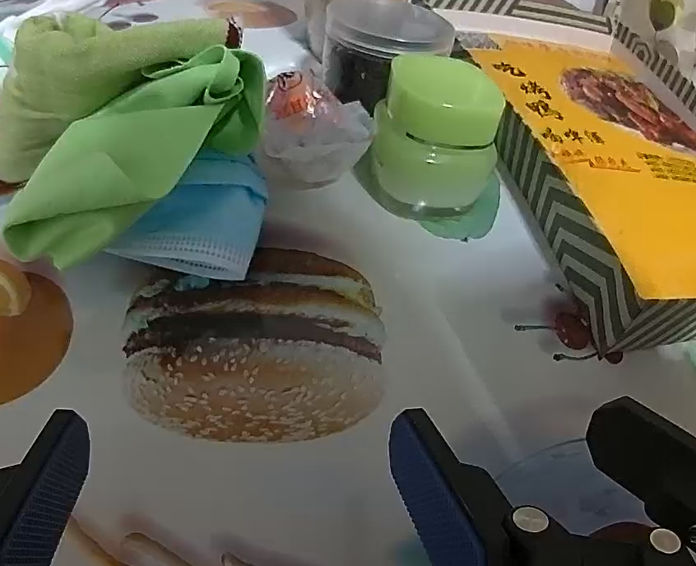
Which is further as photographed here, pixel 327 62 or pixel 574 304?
pixel 327 62

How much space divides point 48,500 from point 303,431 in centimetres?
9.0

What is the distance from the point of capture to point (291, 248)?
206 mm

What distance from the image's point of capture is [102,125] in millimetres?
157

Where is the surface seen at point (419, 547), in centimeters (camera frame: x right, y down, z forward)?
(2.5, 7.8, 13.8)

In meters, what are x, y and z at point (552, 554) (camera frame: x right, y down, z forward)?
(0.036, 0.043, 0.069)

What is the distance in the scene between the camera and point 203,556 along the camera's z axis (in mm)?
125

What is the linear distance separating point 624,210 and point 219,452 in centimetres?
24.4

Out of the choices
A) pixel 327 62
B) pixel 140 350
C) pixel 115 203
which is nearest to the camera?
pixel 115 203

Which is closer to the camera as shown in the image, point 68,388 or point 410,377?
point 68,388

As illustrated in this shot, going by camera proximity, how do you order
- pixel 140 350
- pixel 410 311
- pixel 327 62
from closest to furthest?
pixel 140 350 → pixel 410 311 → pixel 327 62

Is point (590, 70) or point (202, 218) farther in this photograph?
point (590, 70)

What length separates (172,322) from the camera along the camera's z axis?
174 mm

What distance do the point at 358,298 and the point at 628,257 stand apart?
0.489 ft

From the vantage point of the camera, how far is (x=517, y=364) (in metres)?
0.19

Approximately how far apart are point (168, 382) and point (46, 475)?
0.08 metres

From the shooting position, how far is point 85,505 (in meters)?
0.13

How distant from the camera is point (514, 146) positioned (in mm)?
254

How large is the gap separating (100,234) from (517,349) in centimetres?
15.8

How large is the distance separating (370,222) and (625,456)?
151 millimetres

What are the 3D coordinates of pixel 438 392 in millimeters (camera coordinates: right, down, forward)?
(33, 38, 174)

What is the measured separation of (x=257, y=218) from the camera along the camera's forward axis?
18.7 centimetres

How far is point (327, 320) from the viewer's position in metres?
0.19
